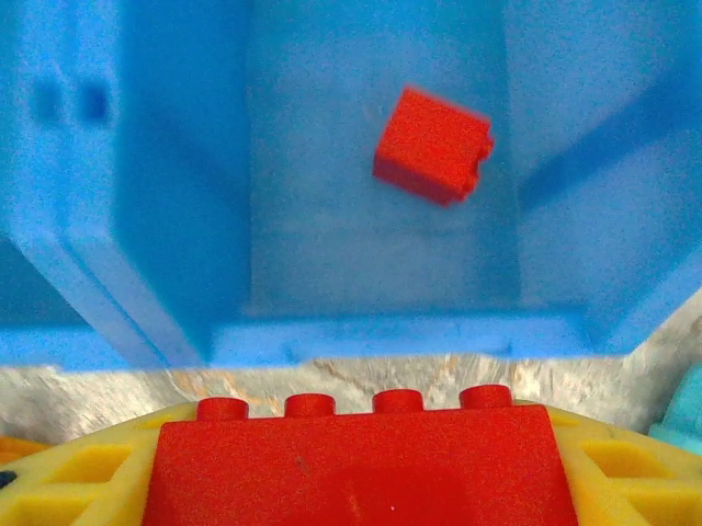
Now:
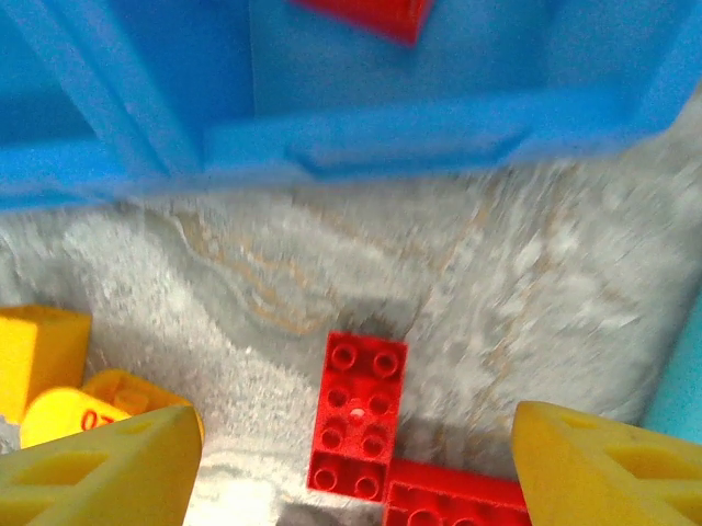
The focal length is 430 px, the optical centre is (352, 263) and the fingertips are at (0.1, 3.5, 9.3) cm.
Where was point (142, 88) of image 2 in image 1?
[152, 308]
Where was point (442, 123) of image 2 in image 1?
[433, 332]
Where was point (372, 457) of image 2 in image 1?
out of view
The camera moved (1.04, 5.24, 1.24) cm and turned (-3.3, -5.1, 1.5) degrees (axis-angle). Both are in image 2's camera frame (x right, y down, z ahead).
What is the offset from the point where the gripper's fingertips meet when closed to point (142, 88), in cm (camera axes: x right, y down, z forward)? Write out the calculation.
In image 1: (152, 308)
Lens distortion: small
Without the rotation = (152, 308) rotated by (3.3, 5.1, -1.5) degrees = (198, 286)
Disparity in y = 286 - 88 = 198 px
Pixels from centre = 286 - 263 = 23 px
Depth = (focal length * move down - pixels from centre * move ahead) / disparity = (430 * 5.24 - 23 * 1.24) / 198 = (2253.2 - 28.52) / 198 = 2224.68 / 198 = 11.2 cm
Right of the camera = (x - centre x) * depth / focal length = (142 - 352) * 11.2 / 430 = -5.5 cm
Down from the camera = (y - centre y) * depth / focal length = (88 - 263) * 11.2 / 430 = -4.6 cm
From the fingertips = (right, down, depth) - fingertips = (-5.5, -4.6, 11.2) - (0.1, 3.5, 9.3) = (-5.6, -8.1, 1.9) cm
If I closed now, would that point be between the fingertips? no
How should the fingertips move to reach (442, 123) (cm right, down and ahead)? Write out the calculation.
In image 1: (433, 332)
Lens distortion: small
Without the rotation = (433, 332) rotated by (3.3, 5.1, -1.5) degrees = (474, 305)
Disparity in y = 305 - 123 = 182 px
Pixels from centre = 305 - 263 = 42 px
Depth = (focal length * move down - pixels from centre * move ahead) / disparity = (430 * 5.24 - 42 * 1.24) / 182 = (2253.2 - 52.08) / 182 = 2201.12 / 182 = 12.1 cm
Right of the camera = (x - centre x) * depth / focal length = (442 - 352) * 12.1 / 430 = 2.5 cm
Down from the camera = (y - centre y) * depth / focal length = (123 - 263) * 12.1 / 430 = -3.9 cm
From the fingertips = (right, down, depth) - fingertips = (2.5, -3.9, 12.1) - (0.1, 3.5, 9.3) = (2.4, -7.4, 2.8) cm
If I closed now, would that point be between the fingertips? no
